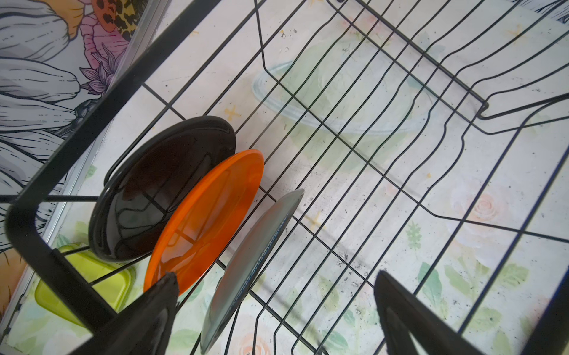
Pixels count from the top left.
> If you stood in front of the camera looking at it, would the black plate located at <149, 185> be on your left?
no
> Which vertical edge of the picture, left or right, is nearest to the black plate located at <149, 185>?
left
